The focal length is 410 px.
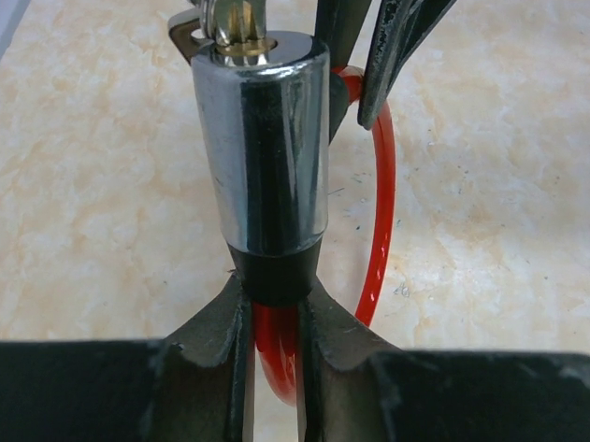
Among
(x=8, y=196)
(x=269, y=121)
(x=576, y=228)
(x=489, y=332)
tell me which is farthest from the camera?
(x=8, y=196)

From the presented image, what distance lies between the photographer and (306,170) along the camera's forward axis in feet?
0.26

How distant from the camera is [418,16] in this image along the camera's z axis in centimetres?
14.8

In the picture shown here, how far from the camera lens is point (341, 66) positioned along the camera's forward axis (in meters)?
0.14

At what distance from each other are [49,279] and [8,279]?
0.120 feet

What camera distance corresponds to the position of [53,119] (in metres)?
0.39

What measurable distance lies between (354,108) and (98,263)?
0.27 meters

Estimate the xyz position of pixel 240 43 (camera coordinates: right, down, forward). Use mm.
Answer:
(-10, -32, 71)

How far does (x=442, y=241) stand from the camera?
0.34m

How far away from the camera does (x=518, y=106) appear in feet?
1.25

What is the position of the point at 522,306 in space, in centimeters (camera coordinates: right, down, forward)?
(17.4, 6.5, 31.7)

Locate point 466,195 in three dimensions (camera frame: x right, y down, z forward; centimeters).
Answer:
(14.6, -2.2, 35.1)

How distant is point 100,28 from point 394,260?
0.40 meters

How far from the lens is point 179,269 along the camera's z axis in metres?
0.33

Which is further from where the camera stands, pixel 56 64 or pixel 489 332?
pixel 56 64

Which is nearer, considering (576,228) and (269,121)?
(269,121)

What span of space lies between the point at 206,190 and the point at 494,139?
263mm

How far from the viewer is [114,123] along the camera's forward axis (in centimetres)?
38.8

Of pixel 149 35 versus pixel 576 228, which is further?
pixel 149 35

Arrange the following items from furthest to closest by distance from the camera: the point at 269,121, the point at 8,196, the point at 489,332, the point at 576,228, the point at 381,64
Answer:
the point at 8,196
the point at 576,228
the point at 489,332
the point at 381,64
the point at 269,121

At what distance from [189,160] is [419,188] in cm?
20.8

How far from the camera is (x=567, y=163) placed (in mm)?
360
